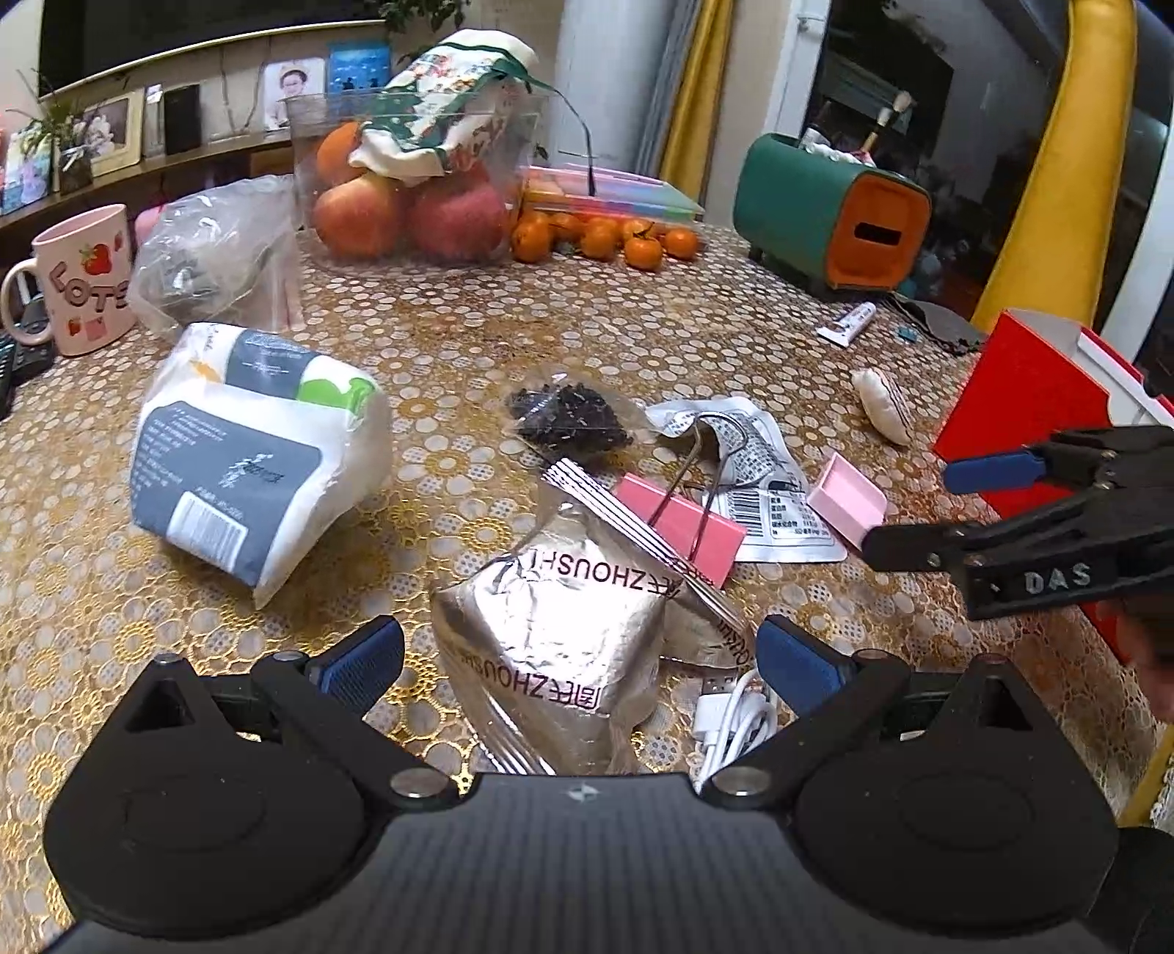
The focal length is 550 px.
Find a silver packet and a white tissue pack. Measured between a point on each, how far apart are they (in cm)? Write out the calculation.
Silver packet: pixel (548, 641), depth ~ 14.1 cm
White tissue pack: pixel (263, 439), depth ~ 15.8 cm
Gap across the image ~ 11.1 cm
Depth gap = 15.8 - 14.1 = 1.7 cm
Straight-line distance = sqrt(gap across the image**2 + depth gap**2) = sqrt(11.1**2 + 1.7**2) = 11.2 cm
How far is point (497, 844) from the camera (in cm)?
5.0
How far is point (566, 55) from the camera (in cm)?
125.9
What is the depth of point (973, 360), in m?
0.47
